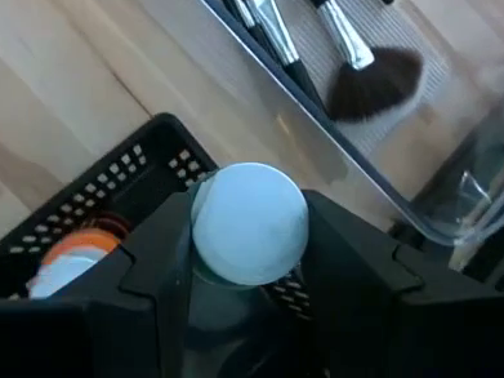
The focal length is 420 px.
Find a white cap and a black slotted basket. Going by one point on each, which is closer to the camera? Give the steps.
White cap: pixel (249, 216), depth ≈ 9.5 cm
Black slotted basket: pixel (155, 165), depth ≈ 23.6 cm
Comparison: 9.5 < 23.6
Closer to the camera: white cap
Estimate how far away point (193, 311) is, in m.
0.232
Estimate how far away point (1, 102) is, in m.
0.229
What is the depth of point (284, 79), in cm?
24.5
